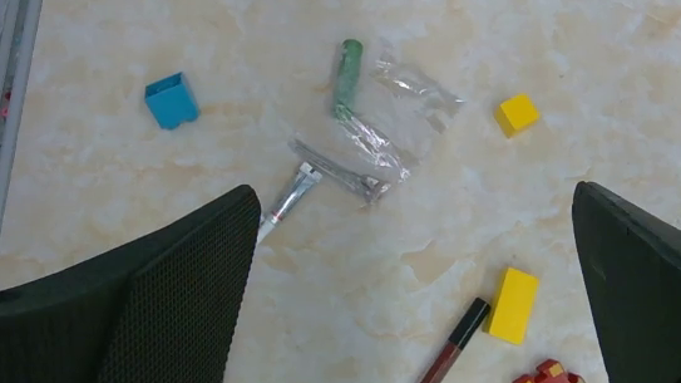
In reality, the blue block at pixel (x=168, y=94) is 3.4 centimetres wide.
